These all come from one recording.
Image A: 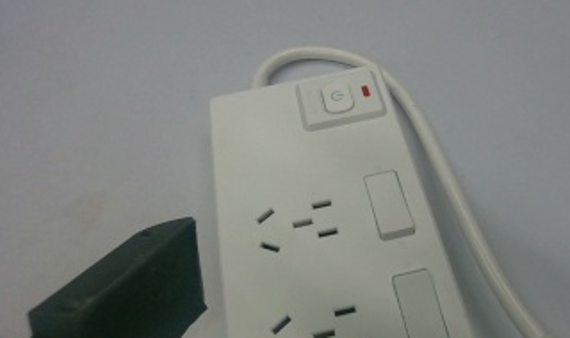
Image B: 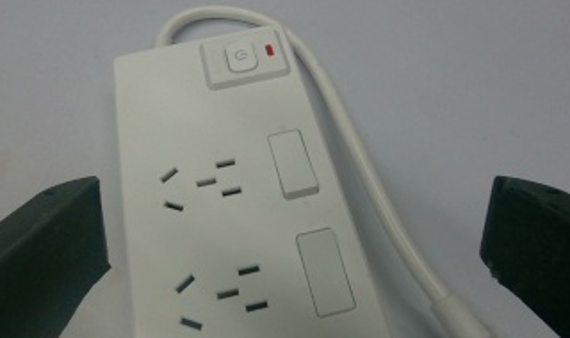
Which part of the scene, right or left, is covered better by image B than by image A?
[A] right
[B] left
[A]
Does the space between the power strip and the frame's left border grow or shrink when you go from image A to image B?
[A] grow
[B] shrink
[B]
